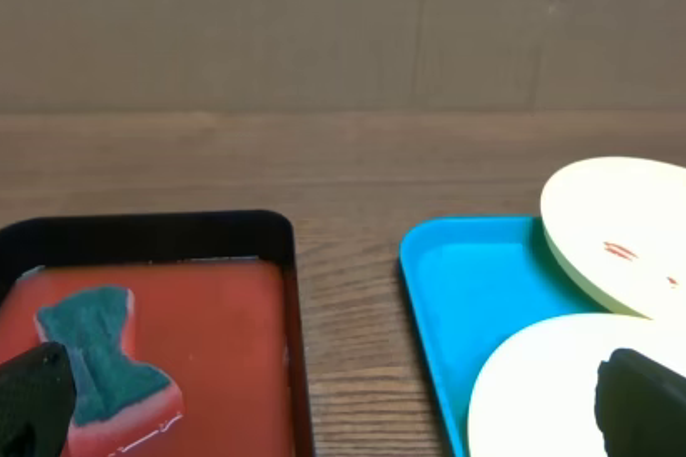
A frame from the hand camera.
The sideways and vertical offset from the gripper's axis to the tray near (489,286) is 0.10 m right and 0.15 m down.
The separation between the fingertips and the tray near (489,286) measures 0.29 m.
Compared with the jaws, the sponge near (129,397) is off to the left.
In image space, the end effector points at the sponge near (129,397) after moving down.
